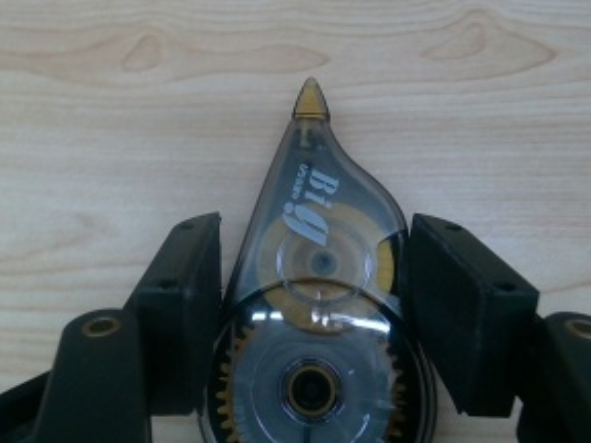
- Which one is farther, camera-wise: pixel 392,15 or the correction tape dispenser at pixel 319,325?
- pixel 392,15
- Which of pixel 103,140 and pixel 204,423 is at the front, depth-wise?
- pixel 204,423
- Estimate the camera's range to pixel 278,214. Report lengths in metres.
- approximately 0.087 m
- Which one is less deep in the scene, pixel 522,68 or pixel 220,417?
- pixel 220,417
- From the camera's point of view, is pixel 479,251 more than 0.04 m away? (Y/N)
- Y
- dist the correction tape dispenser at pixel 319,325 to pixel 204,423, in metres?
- approximately 0.028 m
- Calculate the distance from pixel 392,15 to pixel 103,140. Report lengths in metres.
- approximately 0.098 m
